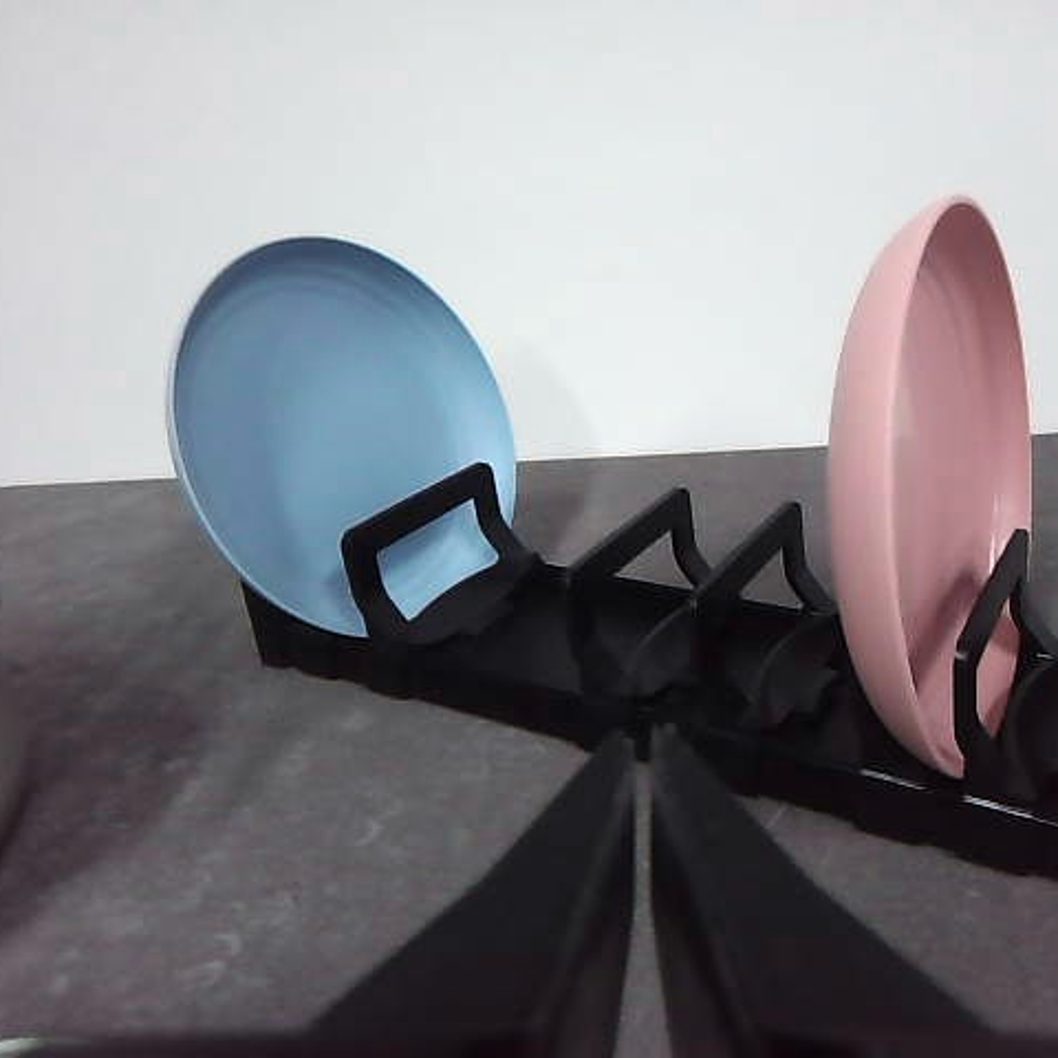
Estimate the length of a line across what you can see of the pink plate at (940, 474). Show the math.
Real size ≈ 17.4 cm
Opposite edges: (929, 208), (929, 761)
Size in the image = 761 − 208 = 553 px
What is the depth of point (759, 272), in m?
0.704
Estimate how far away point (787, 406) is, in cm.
73.6
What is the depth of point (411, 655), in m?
0.458
